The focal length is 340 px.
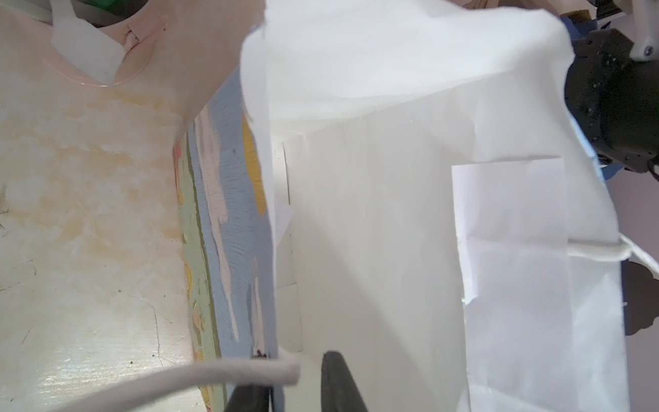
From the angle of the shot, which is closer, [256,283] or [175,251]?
[256,283]

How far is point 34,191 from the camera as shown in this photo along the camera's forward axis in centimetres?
24.3

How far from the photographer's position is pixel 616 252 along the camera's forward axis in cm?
12.9

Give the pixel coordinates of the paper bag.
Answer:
(406,208)

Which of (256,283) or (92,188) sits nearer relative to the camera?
(256,283)

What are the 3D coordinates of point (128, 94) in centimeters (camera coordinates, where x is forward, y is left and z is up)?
(27.3, 17.6, 9.1)

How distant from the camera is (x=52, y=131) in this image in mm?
247

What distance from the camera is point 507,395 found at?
173 mm

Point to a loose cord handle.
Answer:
(95, 403)

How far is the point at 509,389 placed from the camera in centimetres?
17.2

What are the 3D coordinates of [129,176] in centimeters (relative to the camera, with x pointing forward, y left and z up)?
(27.8, 17.5, 2.4)

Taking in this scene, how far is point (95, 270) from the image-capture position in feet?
0.881

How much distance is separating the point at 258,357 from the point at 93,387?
0.907 ft

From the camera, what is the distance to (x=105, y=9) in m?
0.208

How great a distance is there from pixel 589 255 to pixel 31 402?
0.369m

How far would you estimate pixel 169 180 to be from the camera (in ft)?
0.968

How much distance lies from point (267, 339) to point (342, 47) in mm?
81

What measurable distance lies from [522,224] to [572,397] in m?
0.066

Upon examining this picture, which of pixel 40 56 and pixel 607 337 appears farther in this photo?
pixel 40 56
